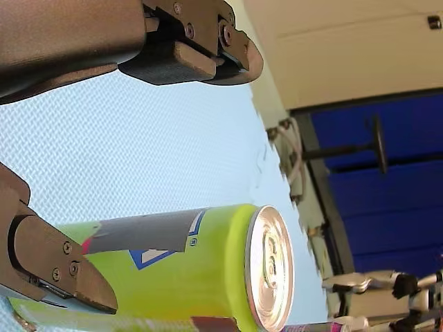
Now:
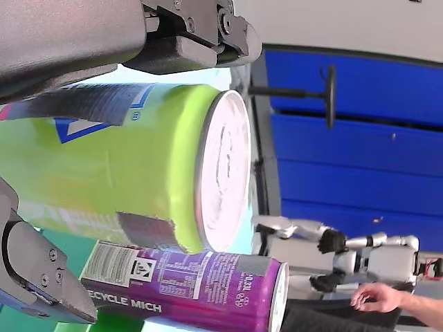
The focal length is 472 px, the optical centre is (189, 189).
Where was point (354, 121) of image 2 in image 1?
[406, 163]
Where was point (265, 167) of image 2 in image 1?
[332, 227]
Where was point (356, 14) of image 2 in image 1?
[386, 57]
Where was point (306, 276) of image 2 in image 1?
[386, 323]
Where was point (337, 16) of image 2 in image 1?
[370, 63]
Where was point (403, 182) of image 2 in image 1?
out of view
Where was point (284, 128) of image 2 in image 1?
[343, 187]
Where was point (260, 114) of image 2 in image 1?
[318, 177]
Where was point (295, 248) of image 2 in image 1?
[373, 299]
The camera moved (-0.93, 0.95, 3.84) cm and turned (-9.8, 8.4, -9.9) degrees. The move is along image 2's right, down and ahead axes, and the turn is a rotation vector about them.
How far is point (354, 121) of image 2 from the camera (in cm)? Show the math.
Same point in image 1: (406, 163)
Lens distortion: too large to triangulate
Depth by eye ≈ 276.9 cm
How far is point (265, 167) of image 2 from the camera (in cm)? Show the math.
Same point in image 1: (332, 227)
Lens distortion: too large to triangulate
Depth by eye ≈ 337.2 cm
